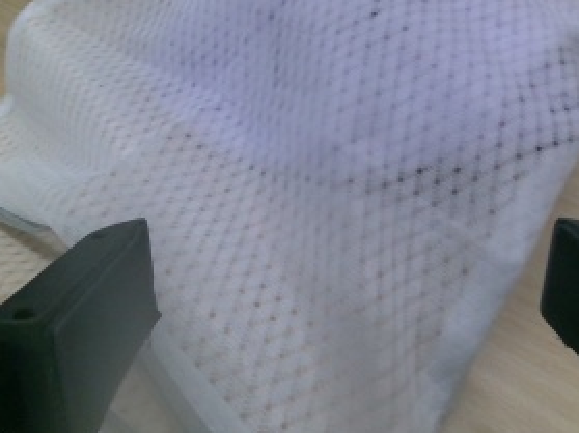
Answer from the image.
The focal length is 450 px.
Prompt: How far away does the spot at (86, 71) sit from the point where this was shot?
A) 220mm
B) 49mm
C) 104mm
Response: A

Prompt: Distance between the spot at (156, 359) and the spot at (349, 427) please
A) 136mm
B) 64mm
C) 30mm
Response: B

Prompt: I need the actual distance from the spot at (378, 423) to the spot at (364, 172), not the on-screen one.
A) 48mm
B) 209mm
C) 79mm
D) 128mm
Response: C

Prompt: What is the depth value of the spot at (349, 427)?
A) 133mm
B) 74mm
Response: A

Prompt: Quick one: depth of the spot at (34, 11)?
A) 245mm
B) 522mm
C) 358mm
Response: A

